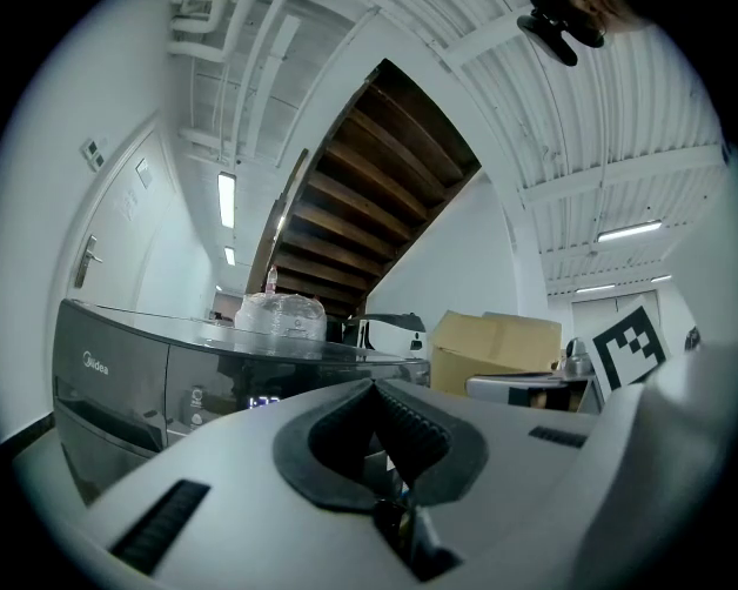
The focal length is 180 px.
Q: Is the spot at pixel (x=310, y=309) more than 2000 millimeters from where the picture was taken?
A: No
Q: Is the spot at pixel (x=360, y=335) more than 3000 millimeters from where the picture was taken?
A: No
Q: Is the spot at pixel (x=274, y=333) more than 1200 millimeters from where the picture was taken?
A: No
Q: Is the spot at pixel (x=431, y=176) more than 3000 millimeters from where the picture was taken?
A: No
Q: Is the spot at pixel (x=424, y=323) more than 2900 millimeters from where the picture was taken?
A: No
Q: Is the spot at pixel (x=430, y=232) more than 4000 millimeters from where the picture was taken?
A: No
